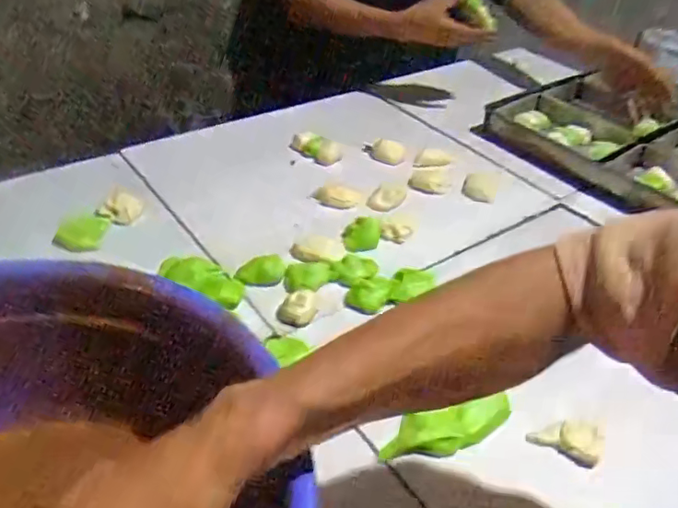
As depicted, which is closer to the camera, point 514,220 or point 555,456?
point 555,456

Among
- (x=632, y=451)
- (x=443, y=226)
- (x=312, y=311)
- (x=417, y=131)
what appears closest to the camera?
(x=632, y=451)

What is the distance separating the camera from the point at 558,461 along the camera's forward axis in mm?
486

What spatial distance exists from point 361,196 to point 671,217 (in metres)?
0.57

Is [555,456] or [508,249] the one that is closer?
[555,456]

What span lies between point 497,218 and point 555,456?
0.43 metres

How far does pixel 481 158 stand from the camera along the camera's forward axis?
2.616 feet

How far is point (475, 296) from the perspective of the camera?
318mm

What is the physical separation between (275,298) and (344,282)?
8.5 centimetres

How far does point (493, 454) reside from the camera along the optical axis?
49.3cm

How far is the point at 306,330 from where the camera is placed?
2.024ft

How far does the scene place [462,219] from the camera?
2.742ft

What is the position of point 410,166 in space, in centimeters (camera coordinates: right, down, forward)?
(10.0, -12.4, 78.4)

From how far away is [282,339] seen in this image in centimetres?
60.7

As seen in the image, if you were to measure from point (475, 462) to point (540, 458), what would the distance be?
0.06 metres

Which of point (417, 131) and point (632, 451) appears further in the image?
point (417, 131)

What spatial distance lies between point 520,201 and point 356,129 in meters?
0.28

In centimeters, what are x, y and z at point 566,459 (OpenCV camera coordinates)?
(20.0, 18.2, 48.7)

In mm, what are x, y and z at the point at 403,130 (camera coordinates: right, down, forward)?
(84, -160, 723)

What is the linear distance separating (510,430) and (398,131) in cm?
39.7

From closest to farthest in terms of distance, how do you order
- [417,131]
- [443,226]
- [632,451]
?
[632,451]
[417,131]
[443,226]

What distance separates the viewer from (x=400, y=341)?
12.02 inches

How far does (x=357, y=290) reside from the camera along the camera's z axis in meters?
0.66
